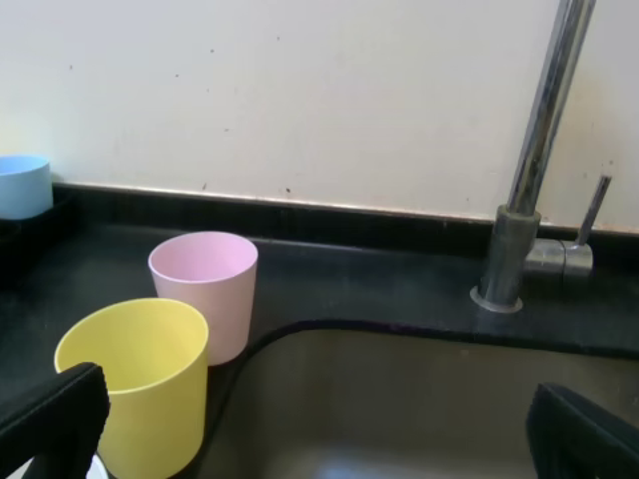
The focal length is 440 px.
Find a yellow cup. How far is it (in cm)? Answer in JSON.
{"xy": [140, 338], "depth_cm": 26.0}
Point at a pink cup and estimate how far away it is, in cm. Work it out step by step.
Location: (203, 265)
Endpoints: (158, 292), (252, 301)
Size in the image = sqrt((252 - 158)^2 + (301 - 292)^2) = 94 px
Real size ≈ 6.5 cm
Distance from the camera = focal length * real size / size in the image = 440 * 6.5 / 94 = 30.4 cm
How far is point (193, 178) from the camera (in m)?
0.504
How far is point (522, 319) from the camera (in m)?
0.392
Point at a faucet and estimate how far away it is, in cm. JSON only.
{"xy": [522, 253], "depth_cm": 37.9}
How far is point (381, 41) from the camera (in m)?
0.419
